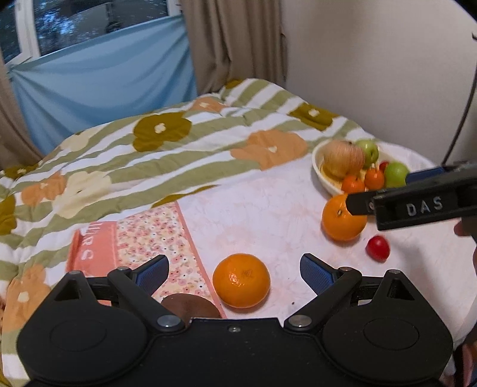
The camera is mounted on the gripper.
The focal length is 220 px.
[request] Width of the large orange @ (241, 278) greater than 3 cm? Reply YES or NO.
[reply] YES
[request] Distance of the flowered green-striped quilt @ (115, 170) from the lens, in cm? Leave out the unit.
[reply] 70.3
[request] Let me know the depth of the large orange @ (241, 278). (in cm) Leave out the unit.
[reply] 20.6
[request] depth of the red tomato @ (378, 249)
(in cm) Leave out the unit.
[reply] 23.8
